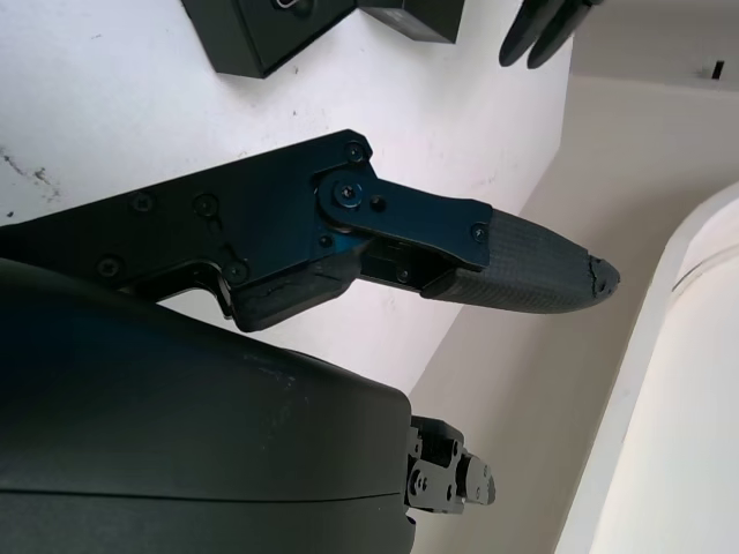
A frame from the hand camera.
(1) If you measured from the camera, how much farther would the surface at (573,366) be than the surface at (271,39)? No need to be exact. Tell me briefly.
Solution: Looks like 493mm.
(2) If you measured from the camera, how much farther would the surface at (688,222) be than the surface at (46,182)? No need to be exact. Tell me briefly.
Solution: Looks like 492mm.
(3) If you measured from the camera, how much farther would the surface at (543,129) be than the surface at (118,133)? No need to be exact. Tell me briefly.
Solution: Looks like 566mm.
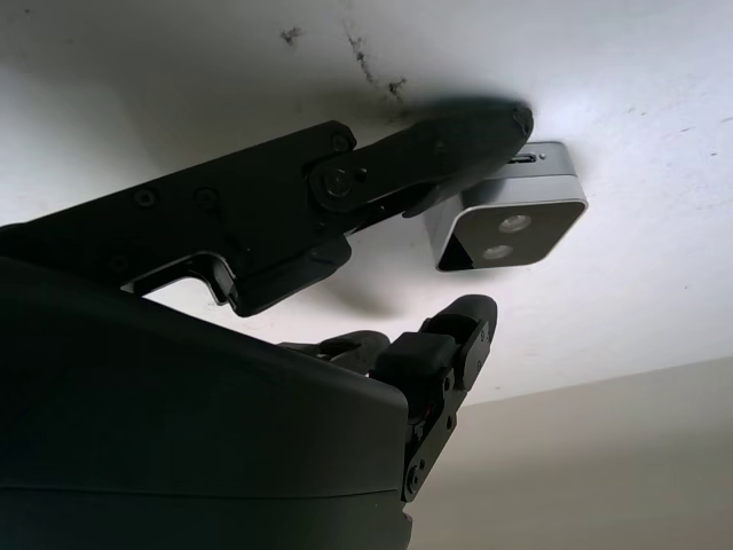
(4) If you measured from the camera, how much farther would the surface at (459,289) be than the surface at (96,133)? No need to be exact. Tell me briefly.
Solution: Looks like 120mm.
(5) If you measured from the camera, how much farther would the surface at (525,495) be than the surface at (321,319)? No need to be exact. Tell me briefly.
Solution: Looks like 379mm.
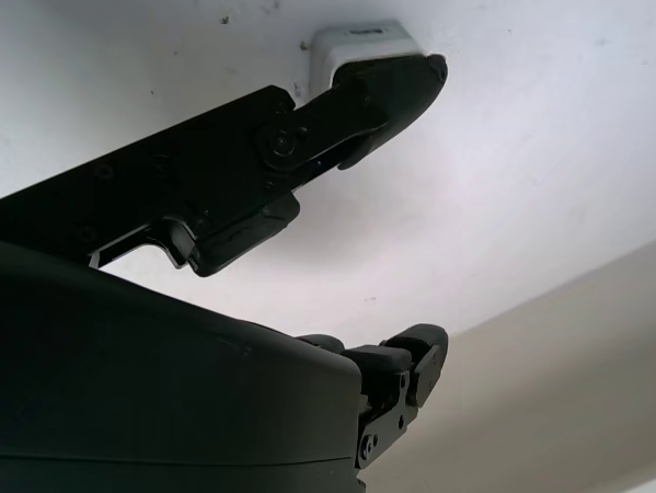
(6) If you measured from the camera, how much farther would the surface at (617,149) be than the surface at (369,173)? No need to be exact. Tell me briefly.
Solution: Looks like 81mm.
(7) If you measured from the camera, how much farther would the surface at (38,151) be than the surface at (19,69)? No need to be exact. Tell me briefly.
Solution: Looks like 26mm.
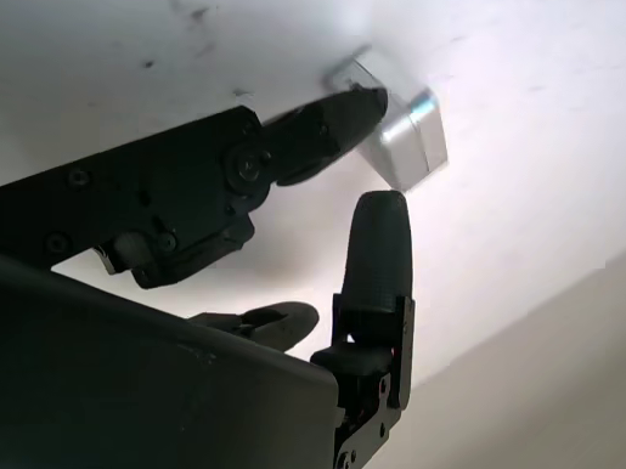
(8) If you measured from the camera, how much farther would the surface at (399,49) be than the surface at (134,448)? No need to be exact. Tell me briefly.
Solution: Looks like 132mm.
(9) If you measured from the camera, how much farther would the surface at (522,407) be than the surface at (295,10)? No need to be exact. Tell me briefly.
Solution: Looks like 491mm.
